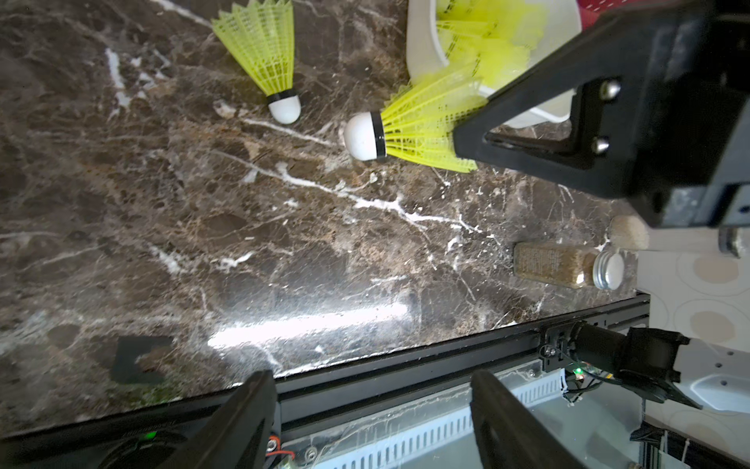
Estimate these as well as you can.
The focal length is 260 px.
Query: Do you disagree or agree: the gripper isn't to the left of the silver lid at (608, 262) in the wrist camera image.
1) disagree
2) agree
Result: 1)
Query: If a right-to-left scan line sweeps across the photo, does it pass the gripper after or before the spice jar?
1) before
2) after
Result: 2)
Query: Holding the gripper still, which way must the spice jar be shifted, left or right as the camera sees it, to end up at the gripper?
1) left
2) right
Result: 1)
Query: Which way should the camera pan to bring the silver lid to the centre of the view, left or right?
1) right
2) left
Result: 1)
